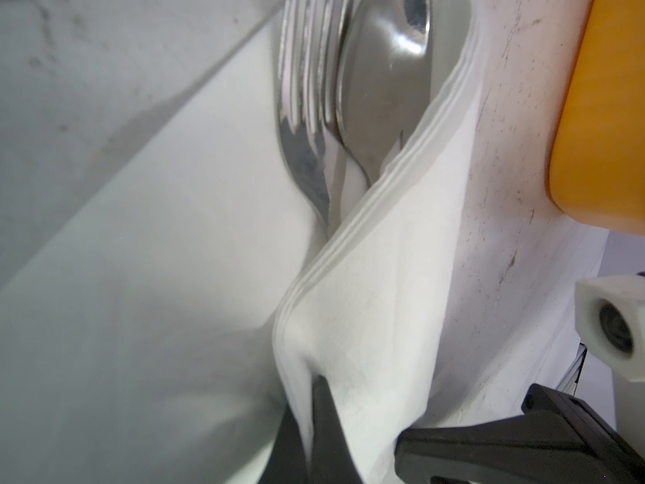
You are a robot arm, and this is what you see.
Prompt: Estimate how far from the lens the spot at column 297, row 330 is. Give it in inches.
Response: About 3.3 in.

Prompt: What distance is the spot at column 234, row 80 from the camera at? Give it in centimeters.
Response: About 6.1 cm.

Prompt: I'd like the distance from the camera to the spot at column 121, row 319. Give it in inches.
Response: About 2.3 in.

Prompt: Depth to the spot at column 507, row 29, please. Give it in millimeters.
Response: About 135 mm.

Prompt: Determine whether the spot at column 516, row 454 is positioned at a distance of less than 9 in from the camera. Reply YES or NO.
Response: YES.

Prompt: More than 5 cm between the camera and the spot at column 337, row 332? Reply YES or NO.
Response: YES.

